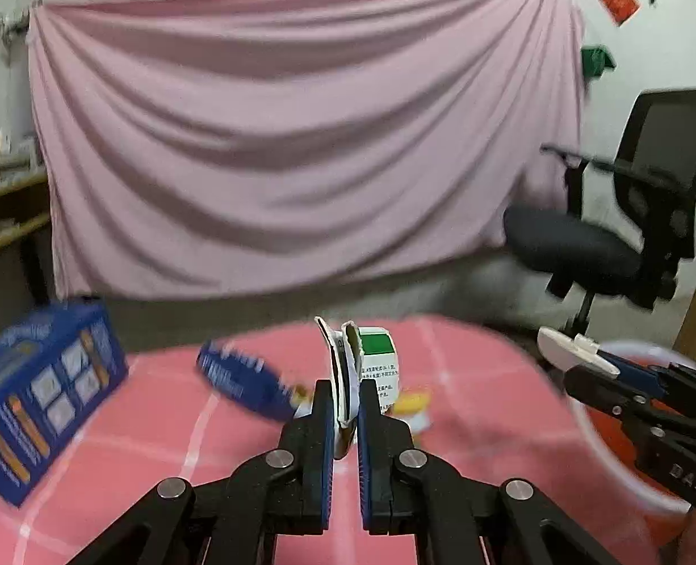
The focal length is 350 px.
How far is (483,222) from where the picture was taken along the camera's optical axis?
107.3 cm

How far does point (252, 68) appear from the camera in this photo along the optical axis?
827mm

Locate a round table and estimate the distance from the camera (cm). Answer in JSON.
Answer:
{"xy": [122, 464], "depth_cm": 18.0}

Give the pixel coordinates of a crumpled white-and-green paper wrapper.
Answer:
(367,367)

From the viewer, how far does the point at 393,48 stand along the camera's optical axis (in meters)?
0.852

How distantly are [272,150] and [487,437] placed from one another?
0.894 meters

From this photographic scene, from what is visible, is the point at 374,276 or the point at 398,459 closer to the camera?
the point at 398,459

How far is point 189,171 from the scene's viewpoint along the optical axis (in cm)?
88.6

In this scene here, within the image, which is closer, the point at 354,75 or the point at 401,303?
the point at 354,75

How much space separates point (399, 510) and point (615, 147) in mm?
1563

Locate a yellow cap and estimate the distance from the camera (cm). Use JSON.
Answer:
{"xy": [412, 401], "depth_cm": 25.8}

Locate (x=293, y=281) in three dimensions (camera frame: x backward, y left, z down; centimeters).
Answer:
(-105.0, 16.4, -0.5)

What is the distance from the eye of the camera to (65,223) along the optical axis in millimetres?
793

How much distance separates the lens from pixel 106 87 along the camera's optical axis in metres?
0.729

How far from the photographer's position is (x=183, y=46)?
74.6 cm

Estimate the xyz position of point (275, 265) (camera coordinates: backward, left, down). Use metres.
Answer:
(-1.031, 0.218, -0.053)

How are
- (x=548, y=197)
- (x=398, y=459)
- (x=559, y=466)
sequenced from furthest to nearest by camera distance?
(x=548, y=197)
(x=559, y=466)
(x=398, y=459)

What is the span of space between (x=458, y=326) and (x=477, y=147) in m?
0.812

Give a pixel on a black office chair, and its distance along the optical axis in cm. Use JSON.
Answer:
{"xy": [617, 237], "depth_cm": 70.6}

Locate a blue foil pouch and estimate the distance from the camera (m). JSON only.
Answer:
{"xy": [241, 384], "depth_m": 0.267}

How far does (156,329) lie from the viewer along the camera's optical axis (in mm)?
1148

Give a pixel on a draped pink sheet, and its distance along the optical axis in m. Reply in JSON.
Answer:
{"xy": [293, 147], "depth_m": 0.914}

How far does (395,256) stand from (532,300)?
25.90 inches
